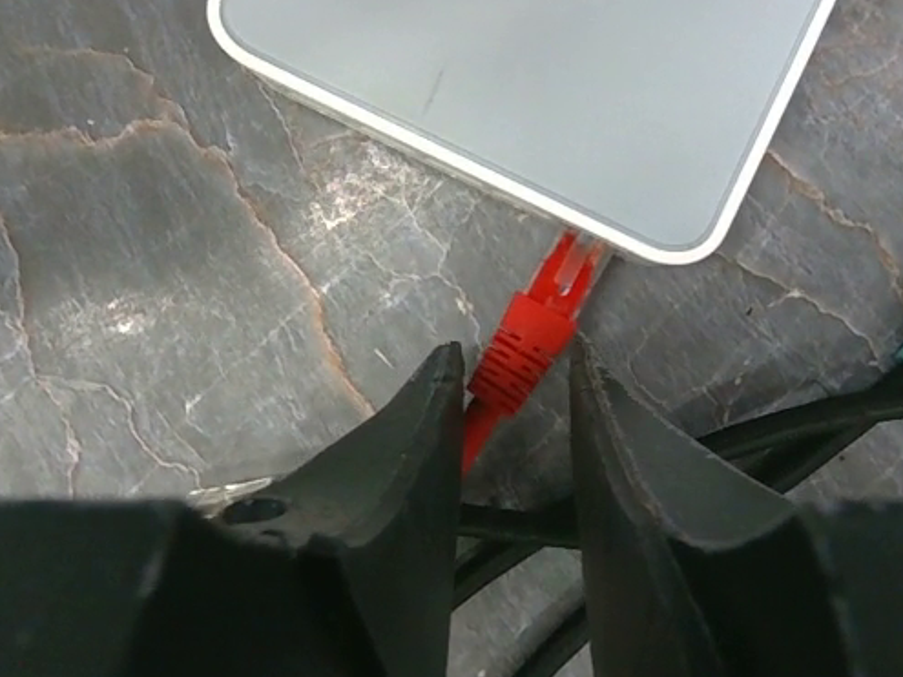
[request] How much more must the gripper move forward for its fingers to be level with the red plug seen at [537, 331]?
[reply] About 8 mm, forward only.
